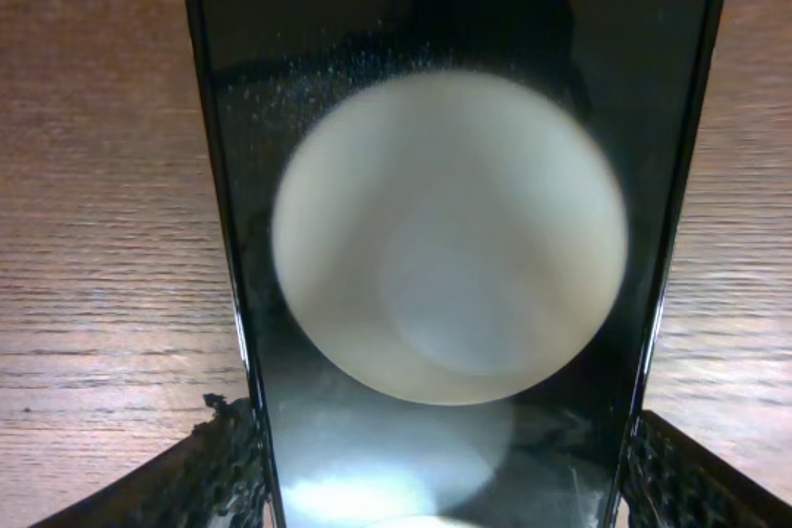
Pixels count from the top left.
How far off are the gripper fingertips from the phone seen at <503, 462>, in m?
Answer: 0.012 meters
